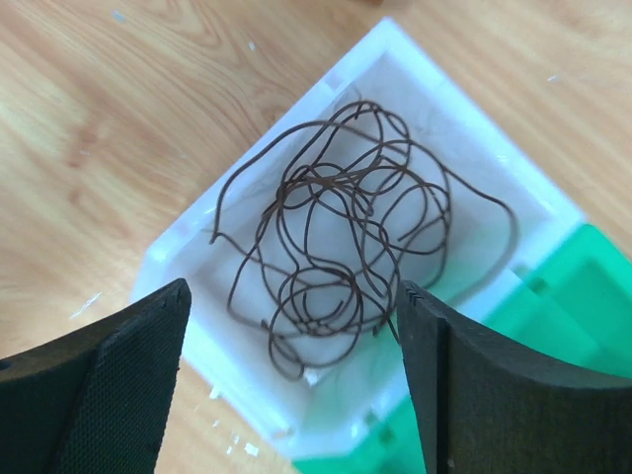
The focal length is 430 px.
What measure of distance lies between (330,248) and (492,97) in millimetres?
135

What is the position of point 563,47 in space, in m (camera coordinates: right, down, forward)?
(0.151, -0.115, 0.258)

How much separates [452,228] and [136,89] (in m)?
0.202

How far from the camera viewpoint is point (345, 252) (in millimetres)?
249

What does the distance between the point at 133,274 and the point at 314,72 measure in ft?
0.537

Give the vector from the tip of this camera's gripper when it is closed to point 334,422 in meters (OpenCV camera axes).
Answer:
(0.016, 0.064, 0.040)

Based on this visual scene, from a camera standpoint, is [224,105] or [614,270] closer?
[614,270]

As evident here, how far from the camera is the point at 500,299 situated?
0.178m

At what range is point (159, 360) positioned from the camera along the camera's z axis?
116 millimetres

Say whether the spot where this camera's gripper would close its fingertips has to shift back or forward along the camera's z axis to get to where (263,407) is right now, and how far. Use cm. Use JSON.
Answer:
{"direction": "forward", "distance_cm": 6.3}

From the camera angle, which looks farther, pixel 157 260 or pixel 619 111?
pixel 619 111

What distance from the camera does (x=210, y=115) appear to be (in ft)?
0.836

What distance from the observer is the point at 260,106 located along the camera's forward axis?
10.05 inches

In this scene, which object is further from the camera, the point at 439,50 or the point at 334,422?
the point at 439,50

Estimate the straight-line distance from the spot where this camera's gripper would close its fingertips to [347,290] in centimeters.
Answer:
10.5

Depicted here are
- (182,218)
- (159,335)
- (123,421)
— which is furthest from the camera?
(182,218)

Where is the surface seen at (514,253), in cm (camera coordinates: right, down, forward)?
(8.4, 0.7, 18.0)

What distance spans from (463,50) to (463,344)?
0.225m

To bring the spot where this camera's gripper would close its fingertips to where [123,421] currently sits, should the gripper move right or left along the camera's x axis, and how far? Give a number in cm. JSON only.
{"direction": "left", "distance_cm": 3.6}

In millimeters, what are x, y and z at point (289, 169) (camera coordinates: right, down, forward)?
(-15, -38, 239)

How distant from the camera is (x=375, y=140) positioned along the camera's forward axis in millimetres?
228

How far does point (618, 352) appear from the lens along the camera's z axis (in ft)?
0.768

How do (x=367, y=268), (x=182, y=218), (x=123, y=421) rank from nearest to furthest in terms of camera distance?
(x=123, y=421)
(x=182, y=218)
(x=367, y=268)

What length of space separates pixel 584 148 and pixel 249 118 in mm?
204

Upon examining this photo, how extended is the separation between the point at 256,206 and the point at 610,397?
8.15 inches

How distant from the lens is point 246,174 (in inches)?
6.97

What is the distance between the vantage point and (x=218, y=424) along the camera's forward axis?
25.6cm
